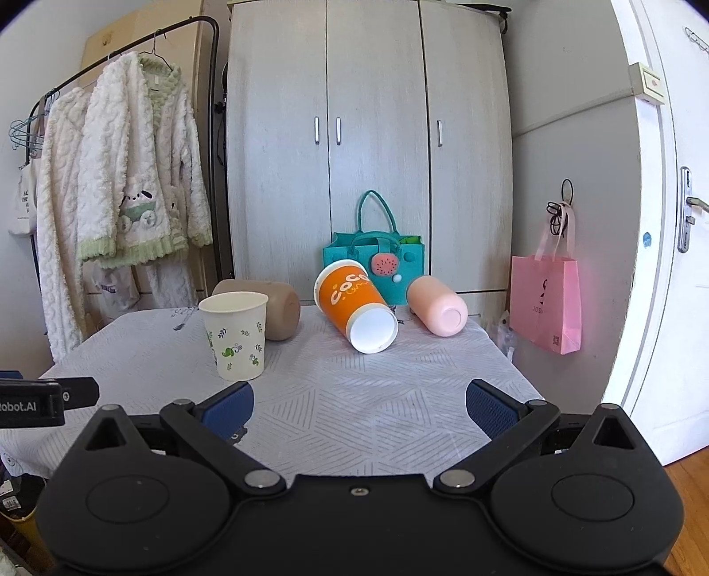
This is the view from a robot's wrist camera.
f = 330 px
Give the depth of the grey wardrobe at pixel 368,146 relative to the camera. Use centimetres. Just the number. 101.5
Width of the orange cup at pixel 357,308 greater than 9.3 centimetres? No.
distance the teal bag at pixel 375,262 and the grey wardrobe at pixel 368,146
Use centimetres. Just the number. 42.4
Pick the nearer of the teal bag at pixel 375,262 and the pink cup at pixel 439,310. pink cup
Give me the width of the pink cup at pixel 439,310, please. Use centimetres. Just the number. 5.6
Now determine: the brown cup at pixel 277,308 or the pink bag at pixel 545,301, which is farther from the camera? pink bag
